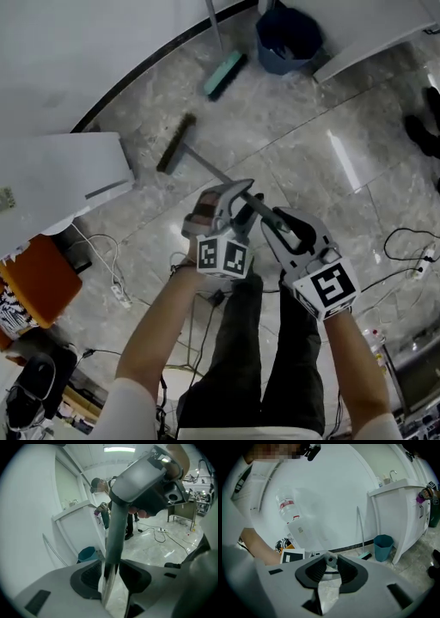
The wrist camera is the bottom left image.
* **camera distance difference pixel (93, 542) vs pixel (82, 522):** 10.2 centimetres.
* **depth of pixel (97, 500):** 450.5 centimetres.
* **camera proximity pixel (82, 492) vs pixel (101, 541):** Pixel (101, 541).
* **pixel (81, 514) z distance from camera:** 54.2 centimetres.
* **distance camera to pixel (105, 496):** 442.5 centimetres.
* **true distance pixel (82, 492) to pixel (81, 514):** 230.0 centimetres.
